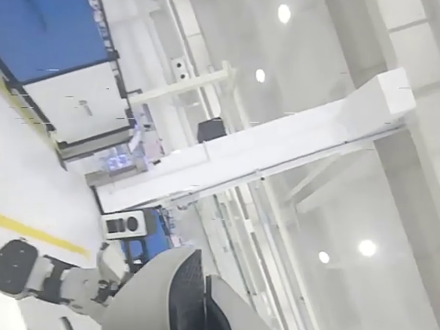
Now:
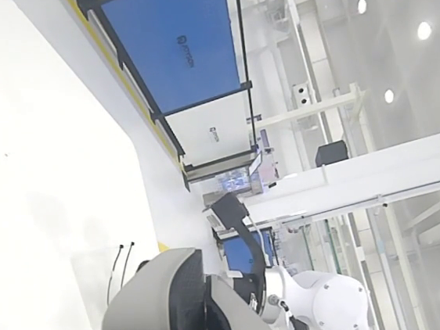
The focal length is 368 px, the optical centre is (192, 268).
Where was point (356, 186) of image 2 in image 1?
[236, 162]
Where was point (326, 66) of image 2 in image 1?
[200, 41]
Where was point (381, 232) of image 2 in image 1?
[263, 205]
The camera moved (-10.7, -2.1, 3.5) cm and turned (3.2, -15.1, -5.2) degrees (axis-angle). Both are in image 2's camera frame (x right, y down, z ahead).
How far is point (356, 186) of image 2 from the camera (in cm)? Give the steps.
Same point in image 1: (236, 162)
Lens distortion: small
With the camera's turn undone = (236, 162) rotated by (-3.2, 15.1, 5.2) degrees = (348, 186)
Parallax in x = 348 − 356 = -8 px, too small to triangulate
Depth ≈ 276.4 cm
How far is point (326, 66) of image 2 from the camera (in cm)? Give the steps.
Same point in image 1: (200, 41)
Lens distortion: small
With the camera's turn undone = (200, 41) rotated by (-3.2, 15.1, 5.2) degrees = (318, 65)
Parallax in x = 318 − 326 = -8 px, too small to triangulate
Depth ≈ 444.2 cm
